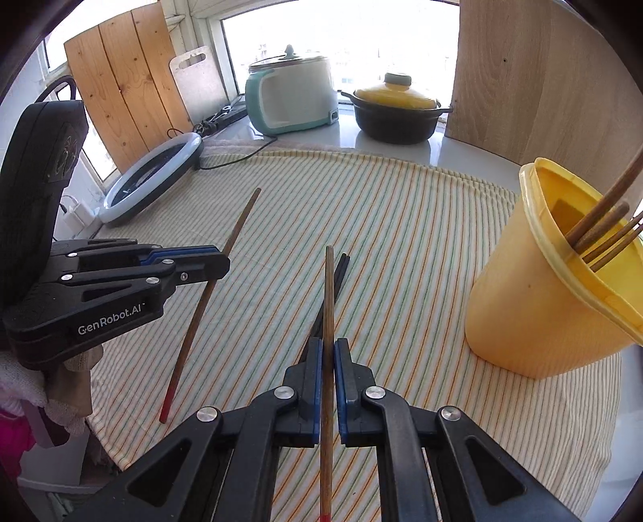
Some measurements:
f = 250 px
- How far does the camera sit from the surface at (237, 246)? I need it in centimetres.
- That's 26.5 centimetres.
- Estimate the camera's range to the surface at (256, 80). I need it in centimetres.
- Close to 30.2 centimetres.
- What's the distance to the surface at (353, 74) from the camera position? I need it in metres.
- 0.446 metres.
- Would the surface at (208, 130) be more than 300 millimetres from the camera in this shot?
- yes
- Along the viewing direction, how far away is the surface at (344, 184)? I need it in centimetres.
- The camera is 30.7 centimetres from the surface at (344, 184).
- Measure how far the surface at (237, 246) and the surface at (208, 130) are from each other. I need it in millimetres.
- Estimated: 385 millimetres.
